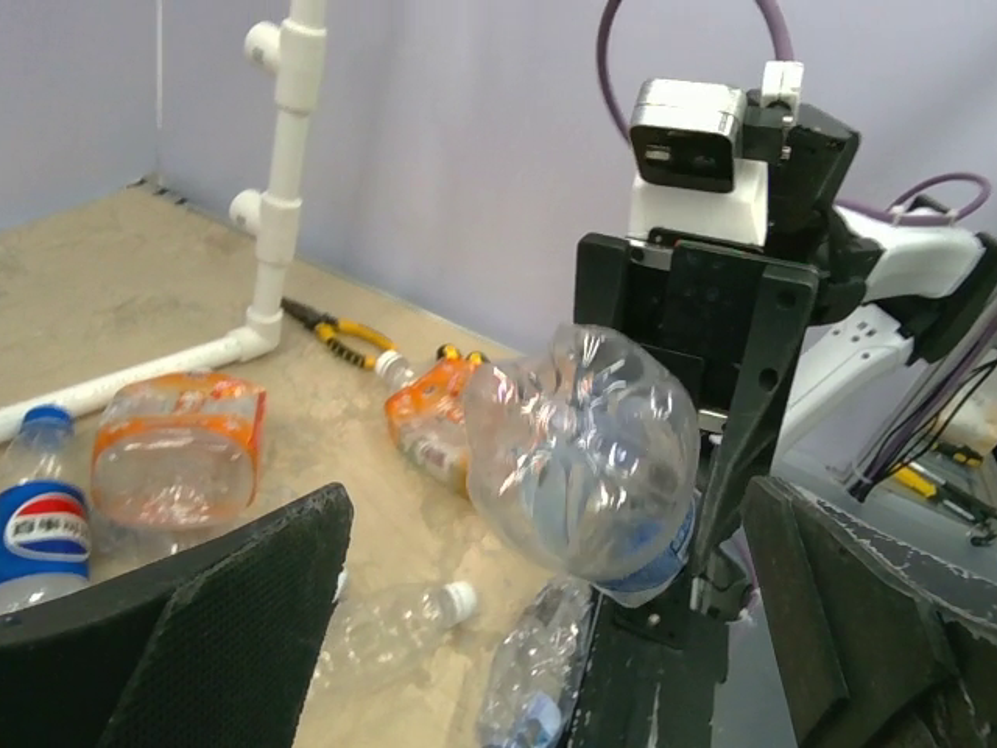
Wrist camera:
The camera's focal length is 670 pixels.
A tray lid slides in from the camera's right side. Which is hidden last: the white cap at [461, 592] or the bottle at [31, 569]?
=> The bottle
A curtain drawn across the picture starting from the left side would cover which first, the white cap at [461, 592] or the bottle at [31, 569]?
=> The bottle
